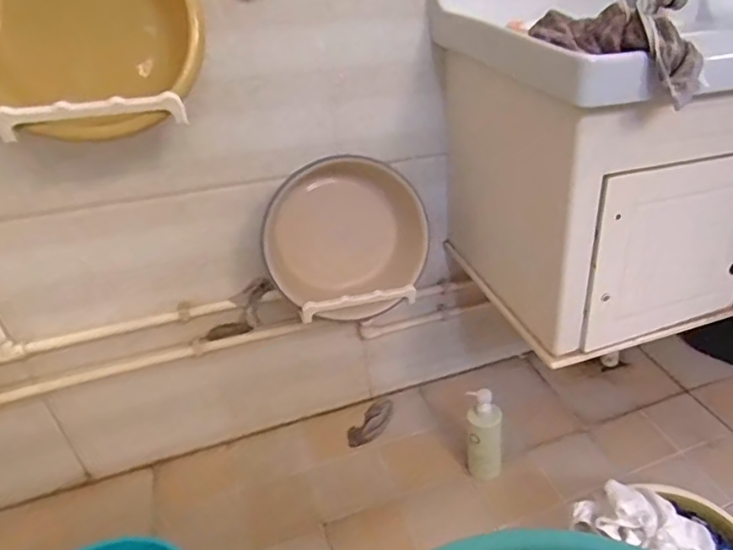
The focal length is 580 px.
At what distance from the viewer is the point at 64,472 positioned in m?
1.29

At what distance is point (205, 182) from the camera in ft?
3.63

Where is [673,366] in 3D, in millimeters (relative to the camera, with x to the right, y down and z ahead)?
(816, 243, 1401)

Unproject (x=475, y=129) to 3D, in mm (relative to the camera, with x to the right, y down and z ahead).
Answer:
(209, -270, 1079)

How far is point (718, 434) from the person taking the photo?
1.21 metres

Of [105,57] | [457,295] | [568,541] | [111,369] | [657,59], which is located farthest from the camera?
[457,295]

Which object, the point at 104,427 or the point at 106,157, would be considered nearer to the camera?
the point at 106,157

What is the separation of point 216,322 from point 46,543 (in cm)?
53.3

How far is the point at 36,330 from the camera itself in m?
1.12

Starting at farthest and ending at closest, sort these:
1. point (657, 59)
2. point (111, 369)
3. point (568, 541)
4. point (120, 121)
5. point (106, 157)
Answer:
point (111, 369)
point (106, 157)
point (120, 121)
point (657, 59)
point (568, 541)

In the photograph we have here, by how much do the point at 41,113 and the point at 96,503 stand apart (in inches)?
32.50

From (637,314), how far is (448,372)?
2.012ft

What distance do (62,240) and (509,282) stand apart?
2.514 feet

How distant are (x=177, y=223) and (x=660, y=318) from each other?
34.24 inches

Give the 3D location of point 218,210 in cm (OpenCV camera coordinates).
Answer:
(-25.7, -11.3, 113.3)

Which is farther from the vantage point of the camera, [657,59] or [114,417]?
[114,417]

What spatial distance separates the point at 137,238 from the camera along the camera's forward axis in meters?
1.12

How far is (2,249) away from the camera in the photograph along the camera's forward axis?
105.2 centimetres

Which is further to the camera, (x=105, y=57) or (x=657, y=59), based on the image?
(x=105, y=57)

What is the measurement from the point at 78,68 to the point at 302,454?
840 millimetres

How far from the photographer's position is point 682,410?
1285mm

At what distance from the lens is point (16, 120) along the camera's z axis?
30.95 inches

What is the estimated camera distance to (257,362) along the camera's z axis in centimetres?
131.9
